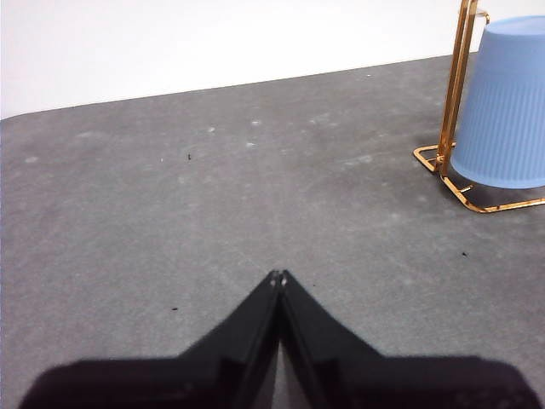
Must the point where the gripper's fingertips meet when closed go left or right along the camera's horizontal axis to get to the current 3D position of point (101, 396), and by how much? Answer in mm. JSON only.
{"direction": "left", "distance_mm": 23}

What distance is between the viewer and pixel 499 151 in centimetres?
28.3

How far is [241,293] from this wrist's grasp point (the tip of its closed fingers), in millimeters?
153

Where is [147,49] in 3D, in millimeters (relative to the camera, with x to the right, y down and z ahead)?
(-220, -261, 652)

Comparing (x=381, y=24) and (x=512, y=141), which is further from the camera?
(x=381, y=24)

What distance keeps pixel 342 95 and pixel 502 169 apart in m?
0.354

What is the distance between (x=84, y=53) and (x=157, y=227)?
441mm

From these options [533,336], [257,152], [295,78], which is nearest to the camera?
[533,336]

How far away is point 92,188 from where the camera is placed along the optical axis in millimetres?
425

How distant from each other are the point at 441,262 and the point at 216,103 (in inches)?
17.79

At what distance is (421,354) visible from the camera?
227 millimetres

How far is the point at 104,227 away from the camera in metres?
0.361

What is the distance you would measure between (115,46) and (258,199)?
0.442 metres

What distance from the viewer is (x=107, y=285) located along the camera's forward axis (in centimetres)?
29.8

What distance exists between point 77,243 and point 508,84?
1.189 ft

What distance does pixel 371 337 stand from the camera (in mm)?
239

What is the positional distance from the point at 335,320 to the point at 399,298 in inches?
7.26

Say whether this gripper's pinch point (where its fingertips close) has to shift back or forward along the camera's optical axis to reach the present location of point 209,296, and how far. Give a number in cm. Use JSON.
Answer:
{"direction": "forward", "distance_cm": 14.6}

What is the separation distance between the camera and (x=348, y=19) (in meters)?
0.686

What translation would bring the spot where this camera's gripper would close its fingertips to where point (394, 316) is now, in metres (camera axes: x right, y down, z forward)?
(0.075, 0.045, 0.118)

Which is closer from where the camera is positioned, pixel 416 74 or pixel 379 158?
pixel 379 158

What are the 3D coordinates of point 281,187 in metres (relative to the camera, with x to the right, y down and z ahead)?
(0.003, -0.018, 0.394)

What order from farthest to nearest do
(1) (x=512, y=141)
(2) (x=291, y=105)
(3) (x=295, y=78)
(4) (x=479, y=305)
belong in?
(3) (x=295, y=78) → (2) (x=291, y=105) → (1) (x=512, y=141) → (4) (x=479, y=305)

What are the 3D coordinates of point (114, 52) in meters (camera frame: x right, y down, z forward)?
(-0.272, -0.253, 0.644)

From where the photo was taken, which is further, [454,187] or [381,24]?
[381,24]

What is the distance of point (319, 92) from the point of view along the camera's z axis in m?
0.624

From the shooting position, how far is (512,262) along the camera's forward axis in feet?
0.922
